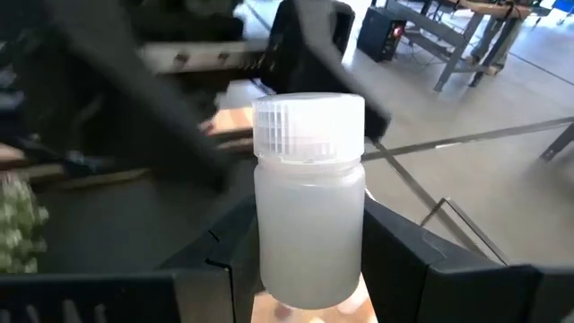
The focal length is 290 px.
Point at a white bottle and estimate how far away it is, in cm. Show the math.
Location: (308, 202)
Edge pixels: (256, 201), (363, 200)
Size in pixels = √((363 − 256)² + (201 − 200)²) = 107 px
Real size ≈ 3.2 cm
Depth = focal length × real size / size in pixels = 290 × 3.2 / 107 = 8.7 cm
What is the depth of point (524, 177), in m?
1.99
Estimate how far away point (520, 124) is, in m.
2.52
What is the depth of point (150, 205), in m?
0.53
